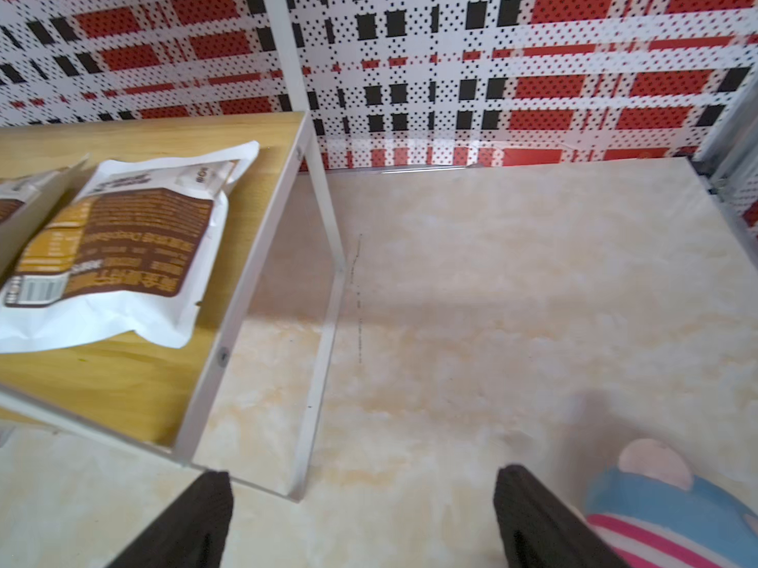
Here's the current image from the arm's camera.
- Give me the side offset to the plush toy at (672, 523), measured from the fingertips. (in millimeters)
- About 151 millimeters right, I think.
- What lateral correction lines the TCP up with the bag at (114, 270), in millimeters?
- Roughly 98 millimeters left.
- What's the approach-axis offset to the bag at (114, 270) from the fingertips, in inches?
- Still 2.5 inches.
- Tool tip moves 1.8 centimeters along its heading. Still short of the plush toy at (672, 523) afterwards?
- Yes.
